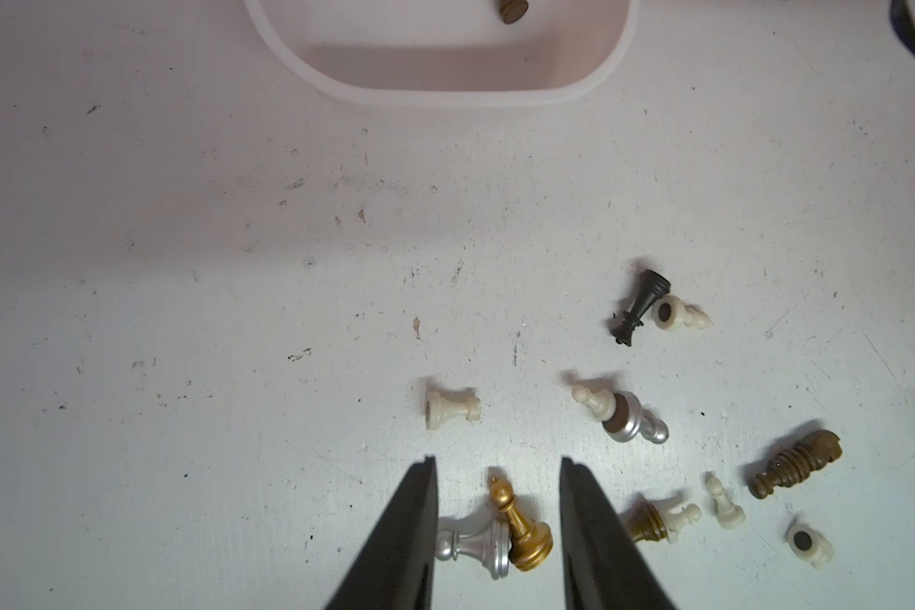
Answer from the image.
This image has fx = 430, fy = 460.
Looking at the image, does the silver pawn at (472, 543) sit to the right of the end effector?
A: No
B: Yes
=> A
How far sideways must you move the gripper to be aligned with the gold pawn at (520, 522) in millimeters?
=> Right 13 millimeters
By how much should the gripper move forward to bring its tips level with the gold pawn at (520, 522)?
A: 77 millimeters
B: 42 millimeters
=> A
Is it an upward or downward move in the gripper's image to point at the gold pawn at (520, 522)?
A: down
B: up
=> A
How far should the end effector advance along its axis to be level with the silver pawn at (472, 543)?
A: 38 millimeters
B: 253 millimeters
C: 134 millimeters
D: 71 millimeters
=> D
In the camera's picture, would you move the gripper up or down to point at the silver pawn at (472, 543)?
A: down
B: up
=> A
